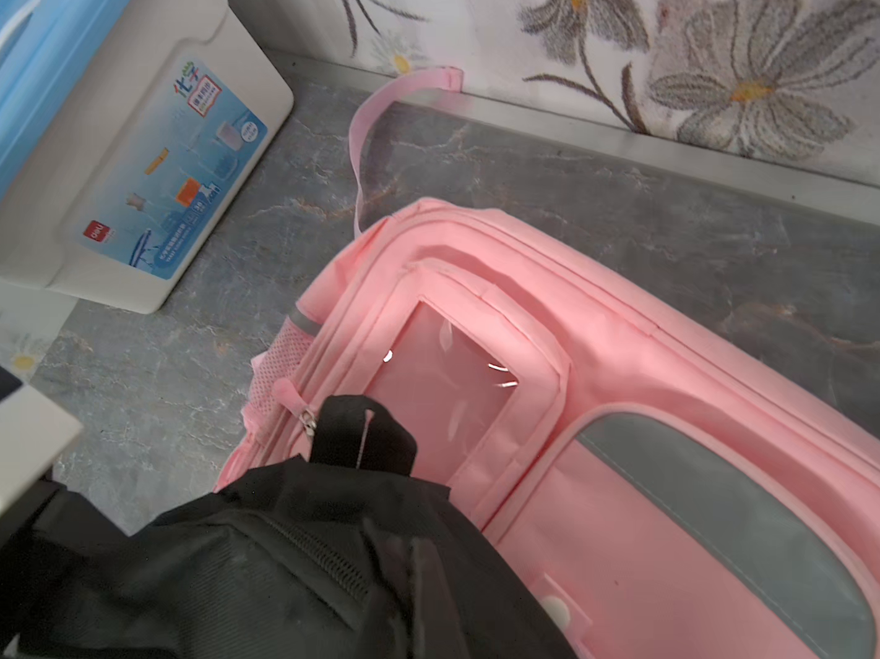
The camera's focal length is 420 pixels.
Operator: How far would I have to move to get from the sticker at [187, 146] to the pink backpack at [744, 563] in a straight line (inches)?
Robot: Best guess: 18.2 inches.
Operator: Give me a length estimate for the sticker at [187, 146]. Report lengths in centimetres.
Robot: It's 18.1 centimetres long.
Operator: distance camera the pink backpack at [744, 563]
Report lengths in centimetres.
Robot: Somewhere near 14.9 centimetres.
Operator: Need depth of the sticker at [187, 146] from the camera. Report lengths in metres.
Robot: 0.385 metres from the camera.
